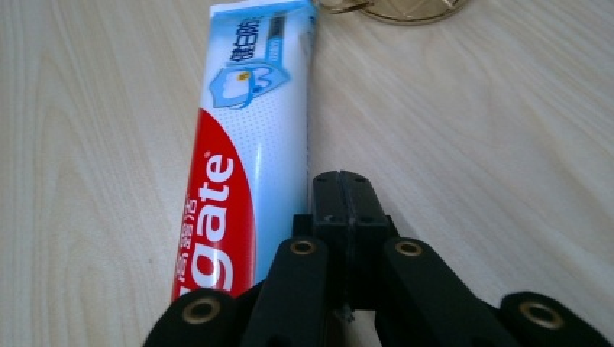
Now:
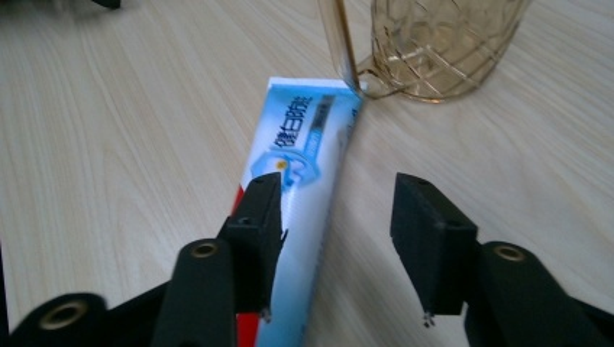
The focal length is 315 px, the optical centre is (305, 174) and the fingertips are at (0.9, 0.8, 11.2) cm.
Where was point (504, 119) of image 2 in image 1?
[479, 46]
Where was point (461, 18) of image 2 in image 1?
out of view
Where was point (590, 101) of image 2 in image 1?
[579, 32]
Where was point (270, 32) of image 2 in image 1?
out of view
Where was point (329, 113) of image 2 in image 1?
[285, 22]
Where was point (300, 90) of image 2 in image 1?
[247, 12]
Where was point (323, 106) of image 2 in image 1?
[277, 18]
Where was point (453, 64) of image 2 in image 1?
out of view
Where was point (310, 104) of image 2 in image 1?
[262, 20]
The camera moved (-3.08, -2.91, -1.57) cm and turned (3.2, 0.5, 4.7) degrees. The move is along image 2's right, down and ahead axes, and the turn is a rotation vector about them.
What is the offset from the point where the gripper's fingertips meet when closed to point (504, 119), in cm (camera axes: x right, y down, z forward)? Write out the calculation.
Same point in image 1: (479, 46)
Lens distortion: small
Without the rotation = (479, 46) rotated by (-3.2, -0.5, -4.7) degrees = (462, 53)
Parallax in y = 53 - 119 = -66 px
Pixels from centre = 53 - 174 = -121 px
Depth = (focal length * move down - pixels from centre * move ahead) / parallax = (315 * (-2.91) - (-121) * (-1.57)) / (-66) = (-916.65 - 189.97) / (-66) = -1106.62 / (-66) = 16.8 cm
Right of the camera = (x - centre x) * depth / focal length = (504 - 305) * 16.8 / 315 = 10.6 cm
Down from the camera = (y - centre y) * depth / focal length = (119 - 174) * 16.8 / 315 = -2.9 cm
From the fingertips = (right, down, depth) - fingertips = (10.6, -2.9, 16.8) - (0.9, 0.8, 11.2) = (9.7, -3.7, 5.6) cm
If I closed now, would that point be between the fingertips? no
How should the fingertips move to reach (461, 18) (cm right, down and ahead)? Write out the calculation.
Same point in image 1: out of view, so can't triangulate
Depth by eye ≈ 12.9 cm
Right of the camera = (x - centre x) * depth / focal length = (461 - 305) * 12.9 / 315 = 6.4 cm
Down from the camera = (y - centre y) * depth / focal length = (18 - 174) * 12.9 / 315 = -6.4 cm
From the fingertips = (right, down, depth) - fingertips = (6.4, -6.4, 12.9) - (0.9, 0.8, 11.2) = (5.5, -7.2, 1.7) cm
If I closed now, would that point be between the fingertips? no
